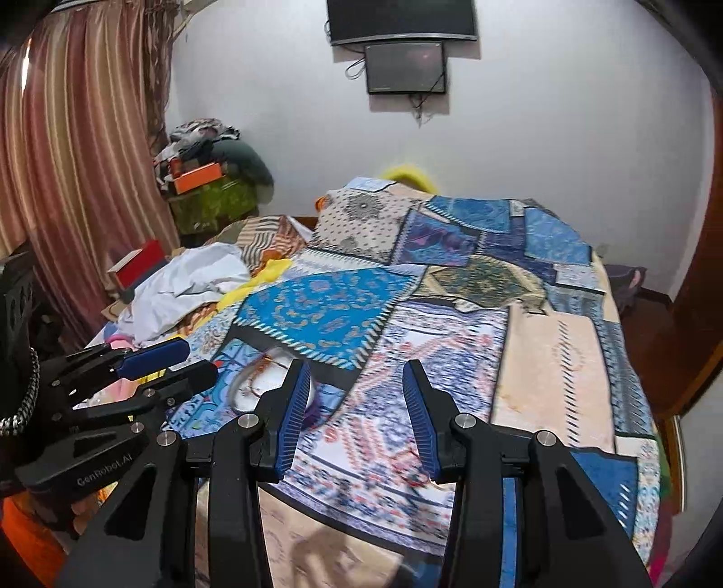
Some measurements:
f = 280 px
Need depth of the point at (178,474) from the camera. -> It's about 5.2 centimetres away.
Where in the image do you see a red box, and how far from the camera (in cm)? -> (136,267), 94.2 centimetres
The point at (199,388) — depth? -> Estimated at 14.0 centimetres.
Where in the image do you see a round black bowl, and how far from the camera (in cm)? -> I can't find the round black bowl in this picture.
